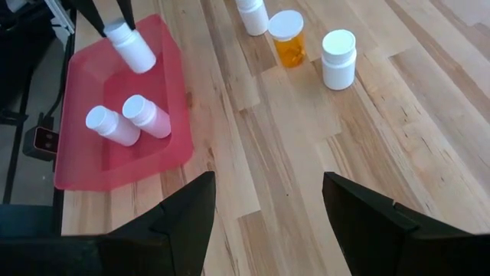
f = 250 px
Can you estimate how far the white-capped white bottle at [132, 47] is from the red tray at [99, 165]? Give it in centimeters. 20.0
Any idea how wide the white-capped white bottle at [132, 47] is? Give it in centimeters. 3.8
